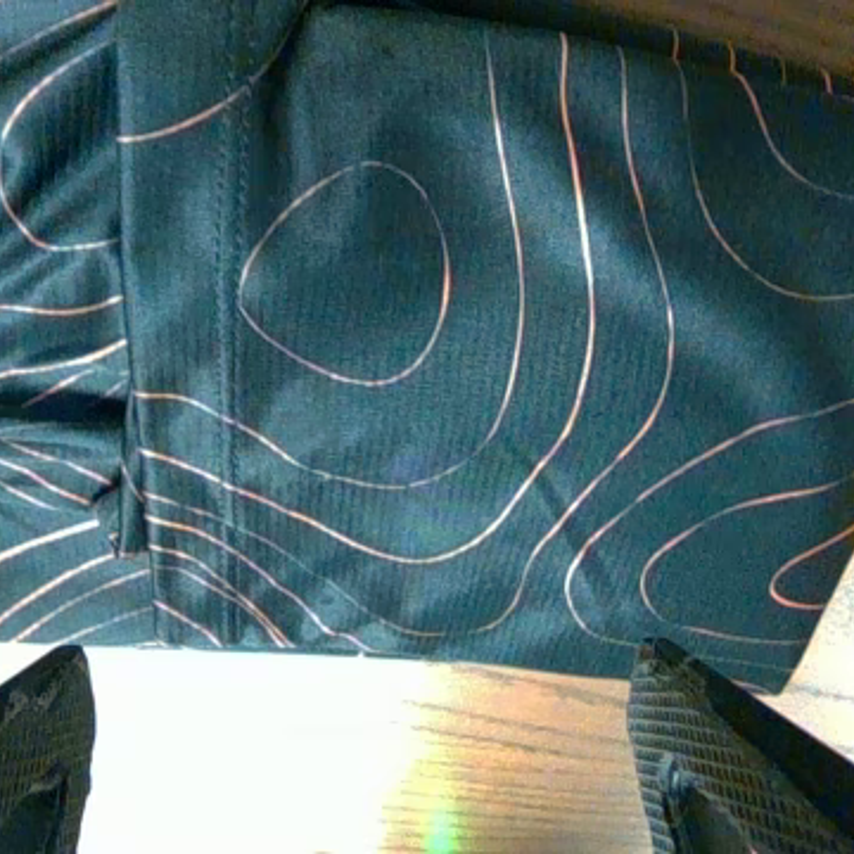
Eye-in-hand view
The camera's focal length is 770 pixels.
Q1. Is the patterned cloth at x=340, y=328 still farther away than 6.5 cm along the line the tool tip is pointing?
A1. Yes

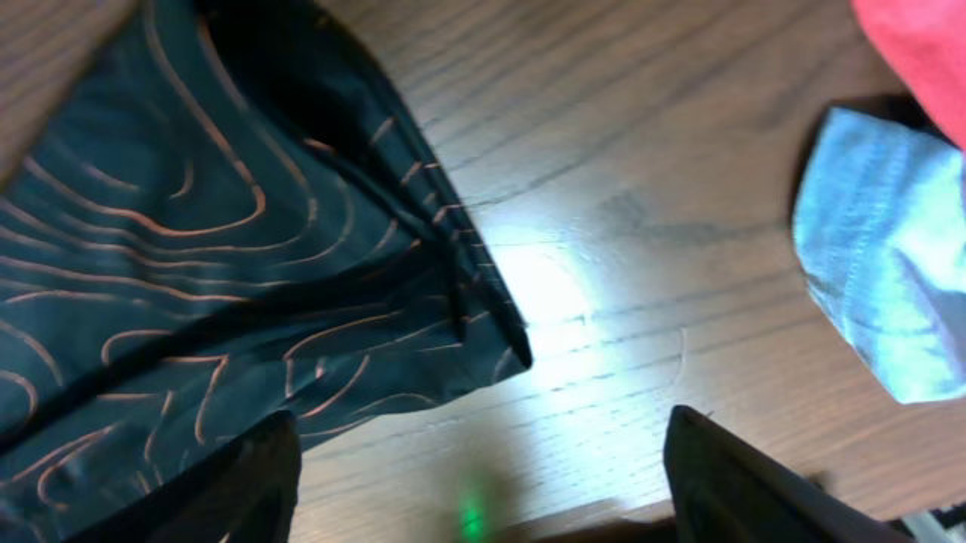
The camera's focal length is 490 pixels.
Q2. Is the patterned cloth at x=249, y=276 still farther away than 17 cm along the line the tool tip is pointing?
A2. No

